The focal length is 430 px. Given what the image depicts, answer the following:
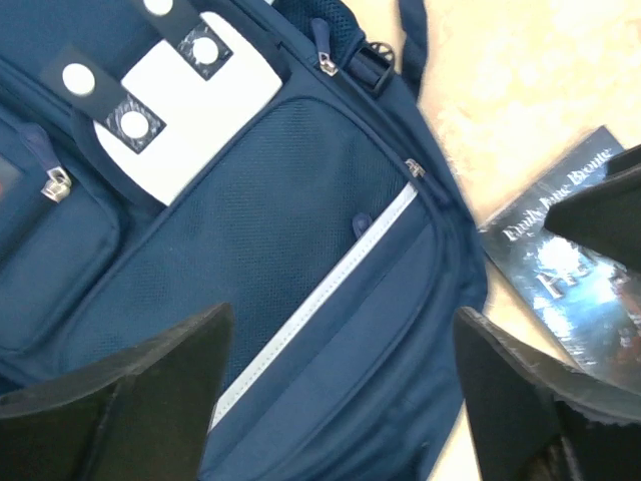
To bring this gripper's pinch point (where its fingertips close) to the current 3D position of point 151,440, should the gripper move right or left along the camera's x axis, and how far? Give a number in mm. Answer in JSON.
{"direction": "left", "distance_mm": 44}

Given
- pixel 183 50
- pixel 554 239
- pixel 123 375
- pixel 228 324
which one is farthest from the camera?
pixel 554 239

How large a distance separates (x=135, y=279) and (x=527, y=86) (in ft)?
1.128

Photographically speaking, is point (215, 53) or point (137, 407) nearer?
point (137, 407)

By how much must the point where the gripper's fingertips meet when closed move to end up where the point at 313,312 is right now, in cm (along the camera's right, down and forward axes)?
(-1.1, 1.9, 11.9)

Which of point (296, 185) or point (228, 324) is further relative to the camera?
point (296, 185)

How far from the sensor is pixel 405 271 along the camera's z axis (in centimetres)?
27.3

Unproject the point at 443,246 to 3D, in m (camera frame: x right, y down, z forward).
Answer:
(0.081, 0.004, 0.278)

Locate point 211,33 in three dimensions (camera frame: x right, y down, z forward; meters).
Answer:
(-0.065, -0.124, 0.266)

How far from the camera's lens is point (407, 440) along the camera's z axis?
292mm

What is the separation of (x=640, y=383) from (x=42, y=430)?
1.349ft

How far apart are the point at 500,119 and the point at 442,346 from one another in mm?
204

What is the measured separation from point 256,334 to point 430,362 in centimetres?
11.9

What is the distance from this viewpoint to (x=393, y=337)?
0.273 m

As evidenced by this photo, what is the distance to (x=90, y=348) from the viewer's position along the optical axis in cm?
26.7

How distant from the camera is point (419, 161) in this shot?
0.999 feet

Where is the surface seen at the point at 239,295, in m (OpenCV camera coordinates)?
(-0.047, 0.033, 0.265)

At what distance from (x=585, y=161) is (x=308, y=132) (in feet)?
0.769

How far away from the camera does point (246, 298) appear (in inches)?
10.44

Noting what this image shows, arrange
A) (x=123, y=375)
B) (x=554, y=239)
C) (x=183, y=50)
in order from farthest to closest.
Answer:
(x=554, y=239) > (x=183, y=50) > (x=123, y=375)

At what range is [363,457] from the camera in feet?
0.957

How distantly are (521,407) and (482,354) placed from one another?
2.8 cm

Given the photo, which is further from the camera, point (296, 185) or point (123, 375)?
point (296, 185)

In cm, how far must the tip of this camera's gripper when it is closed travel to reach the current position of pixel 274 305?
12.3

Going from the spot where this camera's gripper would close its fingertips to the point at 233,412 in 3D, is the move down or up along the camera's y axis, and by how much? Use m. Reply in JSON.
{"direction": "down", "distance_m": 0.079}

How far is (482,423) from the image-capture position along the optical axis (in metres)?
0.114

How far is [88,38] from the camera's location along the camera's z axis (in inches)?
10.33
